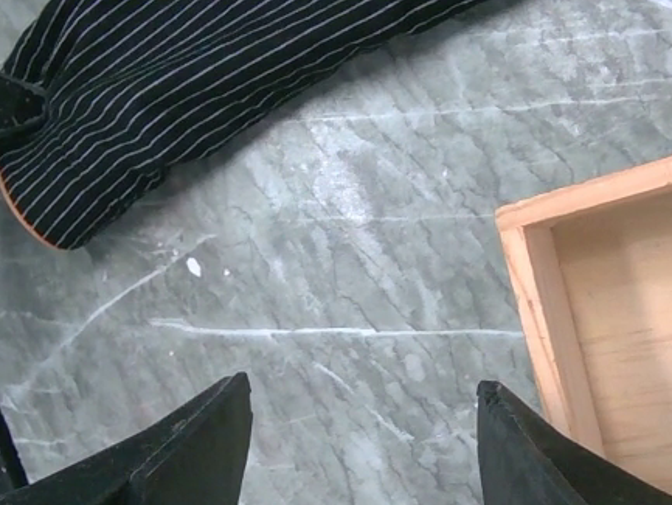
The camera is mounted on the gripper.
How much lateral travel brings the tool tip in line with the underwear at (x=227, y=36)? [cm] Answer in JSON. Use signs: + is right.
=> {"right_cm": -4.8}
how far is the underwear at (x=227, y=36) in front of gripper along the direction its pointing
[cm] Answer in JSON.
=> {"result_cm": 13.6}
